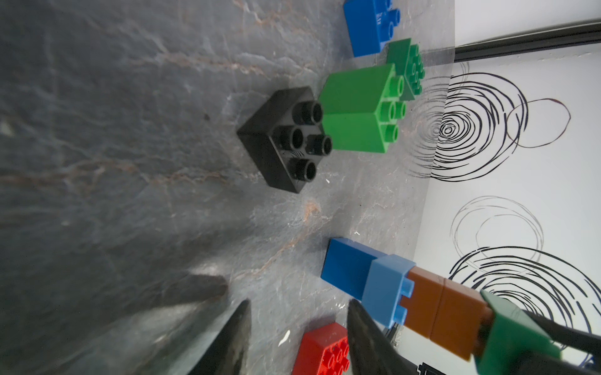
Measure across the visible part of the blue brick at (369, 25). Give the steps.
Actual size: about 3.5 cm
Opposite edges: (348, 29), (399, 20)
Apparent size = sqrt((399 - 348)^2 + (29 - 20)^2) = 52 px
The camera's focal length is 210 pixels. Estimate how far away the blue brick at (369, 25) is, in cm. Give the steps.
Depth = focal length * actual size / apparent size = 210 * 3.5 / 52 = 14.1 cm
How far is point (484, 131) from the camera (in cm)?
61.9
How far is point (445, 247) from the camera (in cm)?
64.9
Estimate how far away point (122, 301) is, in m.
0.06
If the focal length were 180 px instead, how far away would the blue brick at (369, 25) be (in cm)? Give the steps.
Depth = focal length * actual size / apparent size = 180 * 3.5 / 52 = 12.1 cm
